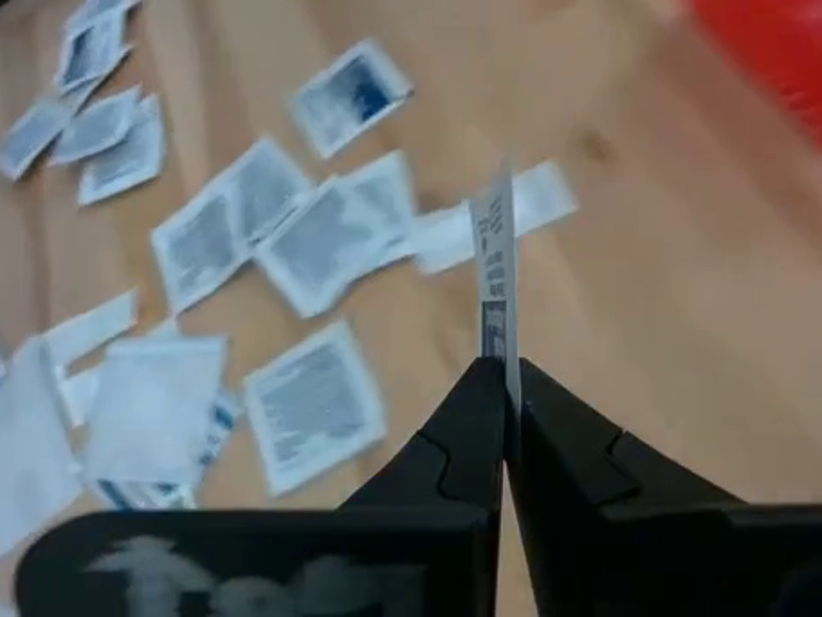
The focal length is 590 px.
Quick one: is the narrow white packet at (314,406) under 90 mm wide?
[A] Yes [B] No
A
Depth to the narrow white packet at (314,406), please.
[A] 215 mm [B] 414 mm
A
